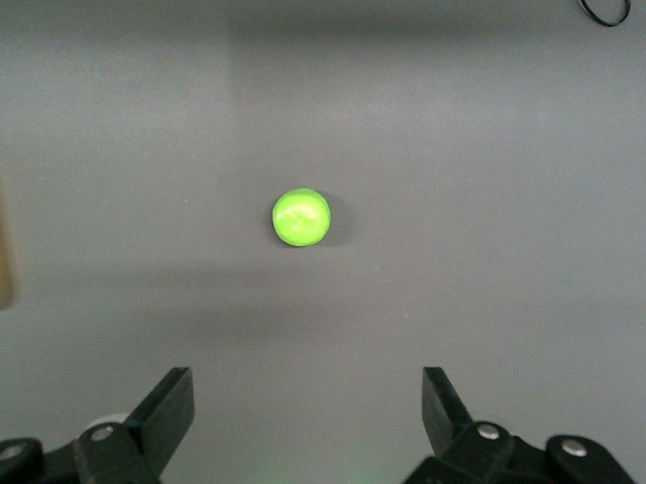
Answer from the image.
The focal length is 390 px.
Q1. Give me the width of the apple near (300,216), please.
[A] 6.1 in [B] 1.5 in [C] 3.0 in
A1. [C] 3.0 in

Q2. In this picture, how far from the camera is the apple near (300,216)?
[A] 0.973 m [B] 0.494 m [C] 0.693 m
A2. [B] 0.494 m

